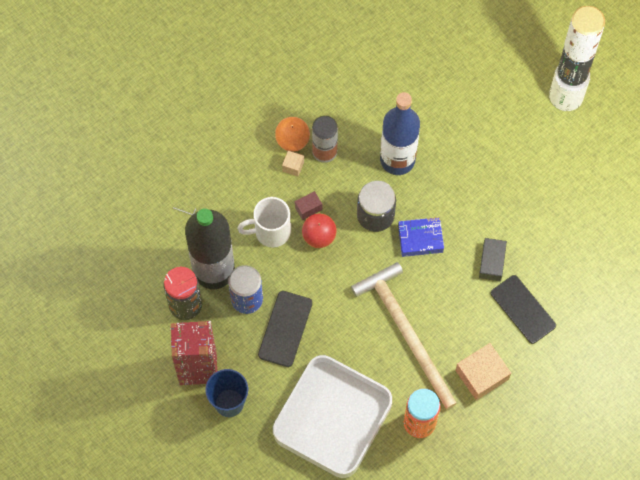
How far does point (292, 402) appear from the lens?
11.736 ft

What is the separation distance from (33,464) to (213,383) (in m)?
0.40

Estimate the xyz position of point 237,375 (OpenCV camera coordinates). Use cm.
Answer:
(-16.4, 27.0, 350.6)

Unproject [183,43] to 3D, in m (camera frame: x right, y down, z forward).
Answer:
(-0.299, -0.431, 3.864)

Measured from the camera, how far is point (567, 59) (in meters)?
3.61

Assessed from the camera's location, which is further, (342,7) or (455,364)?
(342,7)

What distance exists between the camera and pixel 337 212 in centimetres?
372.5

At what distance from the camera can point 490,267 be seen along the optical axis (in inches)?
143.46

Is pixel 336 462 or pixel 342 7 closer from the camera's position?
pixel 336 462

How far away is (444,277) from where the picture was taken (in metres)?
3.67

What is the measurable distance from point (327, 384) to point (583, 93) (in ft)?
2.72

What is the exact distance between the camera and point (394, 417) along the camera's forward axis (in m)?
3.57

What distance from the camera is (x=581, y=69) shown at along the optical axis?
362.9cm

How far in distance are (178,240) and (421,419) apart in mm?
666

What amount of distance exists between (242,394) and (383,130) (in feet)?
2.00

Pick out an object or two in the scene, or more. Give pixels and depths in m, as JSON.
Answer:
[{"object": "block", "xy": [308, 205], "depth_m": 3.690}, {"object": "phone", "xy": [523, 309], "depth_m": 3.641}]

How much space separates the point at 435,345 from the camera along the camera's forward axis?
3623 millimetres
